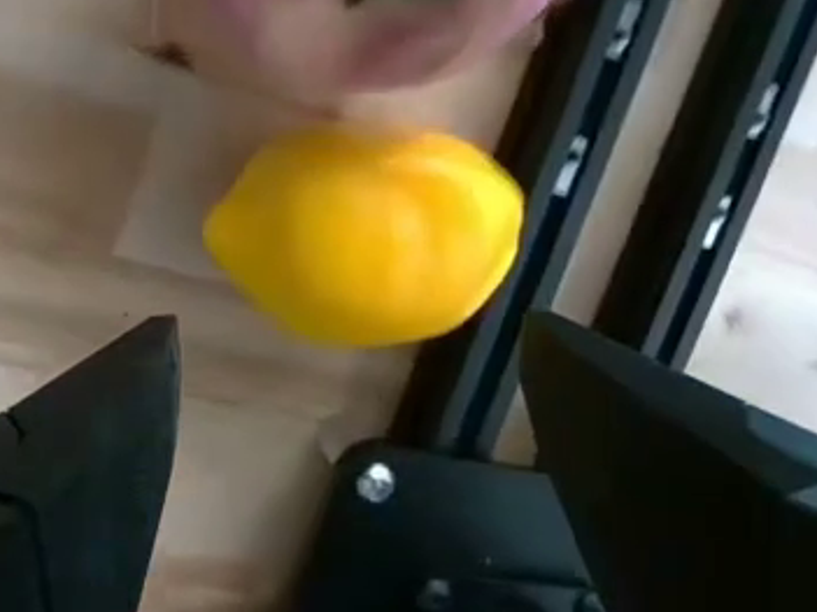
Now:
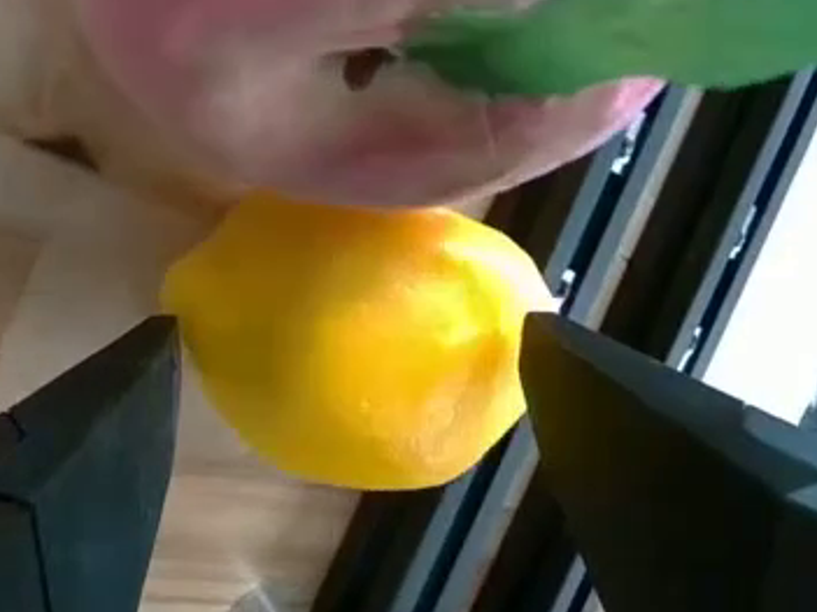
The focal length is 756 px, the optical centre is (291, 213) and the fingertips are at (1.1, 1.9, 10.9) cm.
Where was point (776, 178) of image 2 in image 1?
[795, 58]
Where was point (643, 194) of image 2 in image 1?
[645, 75]
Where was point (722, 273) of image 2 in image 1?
[743, 150]
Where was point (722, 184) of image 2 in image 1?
[738, 67]
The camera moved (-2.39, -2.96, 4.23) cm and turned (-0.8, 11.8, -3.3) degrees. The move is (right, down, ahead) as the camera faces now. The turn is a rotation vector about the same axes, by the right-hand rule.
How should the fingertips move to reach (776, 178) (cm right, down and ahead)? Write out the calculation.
Match in image 1: (795, 58)
Lens distortion: small
Corrected for the turn = (795, 58) rotated by (0.8, -11.8, 3.3) degrees = (603, 86)
Shift in x = 603 − 776 = -173 px
Pixels from centre = 603 − 291 = 312 px
Depth = (focal length × move right − pixels from centre × move ahead) ÷ shift = (756 × (-2.39) − 312 × 4.23) ÷ (-173) = (-1806.84 − 1319.76) ÷ (-173) = -3126.6 ÷ (-173) = 18.1 cm
Right of the camera = (x − centre x) × depth ÷ focal length = (776 − 291) × 18.1 ÷ 756 = 11.6 cm
Down from the camera = (y − centre y) × depth ÷ focal length = (178 − 213) × 18.1 ÷ 756 = -0.8 cm
From the fingertips = (right, down, depth) − fingertips = (11.6, -0.8, 18.1) − (1.1, 1.9, 10.9) = (10.5, -2.7, 7.2) cm
Between the fingers? no
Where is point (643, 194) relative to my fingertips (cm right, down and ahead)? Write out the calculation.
Match in image 1: (645, 75)
Lens distortion: small
Corrected for the turn = (645, 75) rotated by (0.8, -11.8, 3.3) degrees = (477, 89)
Shift in x = 477 − 643 = -166 px
Pixels from centre = 477 − 291 = 186 px
Depth = (focal length × move right − pixels from centre × move ahead) ÷ shift = (756 × (-2.39) − 186 × 4.23) ÷ (-166) = (-1806.84 − 786.78) ÷ (-166) = -2593.62 ÷ (-166) = 15.6 cm
Right of the camera = (x − centre x) × depth ÷ focal length = (643 − 291) × 15.6 ÷ 756 = 7.3 cm
Down from the camera = (y − centre y) × depth ÷ focal length = (194 − 213) × 15.6 ÷ 756 = -0.4 cm
From the fingertips = (right, down, depth) − fingertips = (7.3, -0.4, 15.6) − (1.1, 1.9, 10.9) = (6.2, -2.3, 4.7) cm
Between the fingers? no
